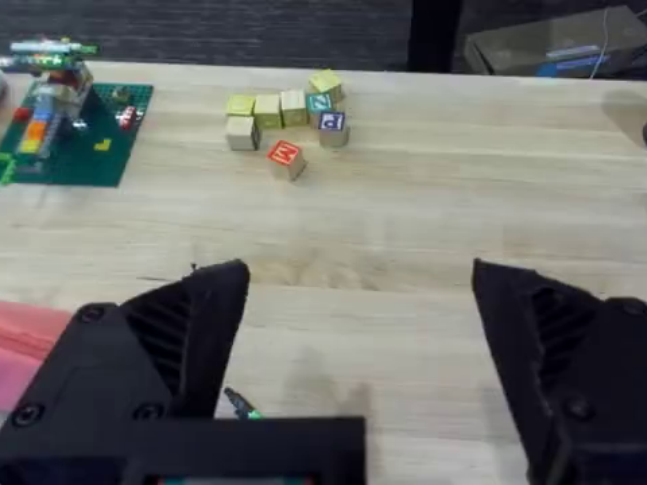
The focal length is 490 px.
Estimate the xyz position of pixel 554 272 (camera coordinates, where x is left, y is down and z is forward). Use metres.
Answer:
(-0.238, 0.031, 0.494)

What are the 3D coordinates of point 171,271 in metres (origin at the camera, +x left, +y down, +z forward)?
(0.158, 0.030, 0.529)

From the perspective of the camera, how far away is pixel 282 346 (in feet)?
1.579

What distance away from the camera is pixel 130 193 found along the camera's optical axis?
58.0 cm

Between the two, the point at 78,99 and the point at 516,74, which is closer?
the point at 78,99

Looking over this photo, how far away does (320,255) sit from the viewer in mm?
526

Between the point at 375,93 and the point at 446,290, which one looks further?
the point at 375,93

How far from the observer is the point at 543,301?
0.465 feet

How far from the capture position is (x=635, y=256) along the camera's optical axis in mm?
497

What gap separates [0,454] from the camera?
10.3cm

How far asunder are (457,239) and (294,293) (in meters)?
0.183

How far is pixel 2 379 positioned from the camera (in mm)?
424

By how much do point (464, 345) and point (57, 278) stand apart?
422mm

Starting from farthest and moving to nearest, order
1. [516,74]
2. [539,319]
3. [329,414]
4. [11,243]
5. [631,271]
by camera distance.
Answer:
[516,74] > [11,243] > [631,271] > [329,414] > [539,319]

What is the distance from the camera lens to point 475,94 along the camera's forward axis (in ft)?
2.035

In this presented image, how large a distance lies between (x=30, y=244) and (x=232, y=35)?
170.1 centimetres

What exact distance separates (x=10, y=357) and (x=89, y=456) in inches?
15.03

